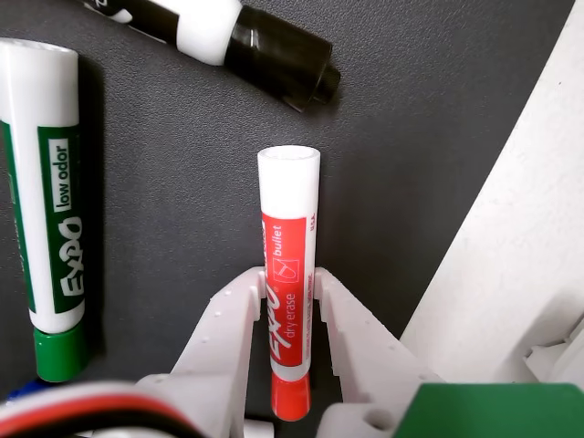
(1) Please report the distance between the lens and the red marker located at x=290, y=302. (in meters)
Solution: 0.104 meters
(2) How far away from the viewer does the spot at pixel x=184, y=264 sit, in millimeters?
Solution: 112 millimeters
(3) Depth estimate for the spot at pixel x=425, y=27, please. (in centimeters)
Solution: 7.5 centimeters
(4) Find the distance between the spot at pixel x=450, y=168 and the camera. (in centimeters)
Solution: 9.4 centimeters
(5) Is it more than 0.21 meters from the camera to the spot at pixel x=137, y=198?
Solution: no
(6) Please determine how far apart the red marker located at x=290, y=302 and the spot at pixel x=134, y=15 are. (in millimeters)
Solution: 118 millimeters
